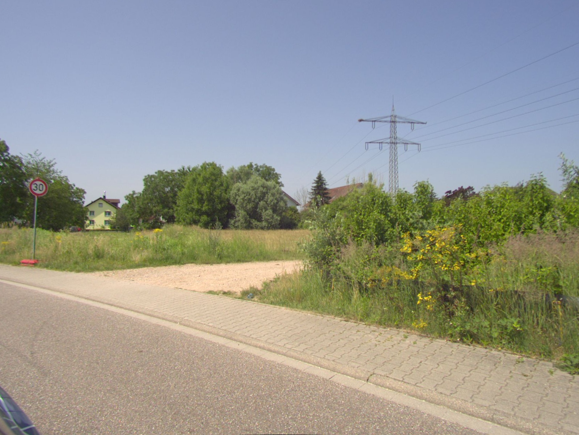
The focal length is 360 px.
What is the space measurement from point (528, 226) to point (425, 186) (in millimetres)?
1749

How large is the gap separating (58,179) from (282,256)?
73.2 meters

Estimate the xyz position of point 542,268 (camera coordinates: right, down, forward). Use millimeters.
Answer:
(3063, 600, 4408)

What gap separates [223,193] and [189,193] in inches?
227

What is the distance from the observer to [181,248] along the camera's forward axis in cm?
1310

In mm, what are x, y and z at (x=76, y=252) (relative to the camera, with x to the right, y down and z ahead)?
(-7488, 1194, 12561)

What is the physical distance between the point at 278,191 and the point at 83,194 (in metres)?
42.7

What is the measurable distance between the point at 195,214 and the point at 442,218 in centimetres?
5011

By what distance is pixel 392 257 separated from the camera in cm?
592

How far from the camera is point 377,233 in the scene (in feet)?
21.4

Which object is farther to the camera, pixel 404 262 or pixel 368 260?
pixel 368 260

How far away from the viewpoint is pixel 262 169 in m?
70.4

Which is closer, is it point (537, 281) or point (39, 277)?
point (537, 281)

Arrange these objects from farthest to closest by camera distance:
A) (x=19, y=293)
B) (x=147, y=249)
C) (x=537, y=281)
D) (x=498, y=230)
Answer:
(x=147, y=249)
(x=19, y=293)
(x=498, y=230)
(x=537, y=281)

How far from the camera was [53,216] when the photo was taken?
198 ft

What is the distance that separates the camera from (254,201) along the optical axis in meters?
55.6

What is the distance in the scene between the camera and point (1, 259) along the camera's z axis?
13.2m

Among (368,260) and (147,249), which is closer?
(368,260)

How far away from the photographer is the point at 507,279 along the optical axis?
14.7 ft

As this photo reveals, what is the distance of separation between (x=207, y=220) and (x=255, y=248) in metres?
37.7

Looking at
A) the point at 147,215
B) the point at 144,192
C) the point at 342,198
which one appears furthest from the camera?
the point at 342,198

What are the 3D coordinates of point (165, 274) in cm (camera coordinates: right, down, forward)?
(-339, 150, 980)

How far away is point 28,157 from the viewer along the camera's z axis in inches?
2382
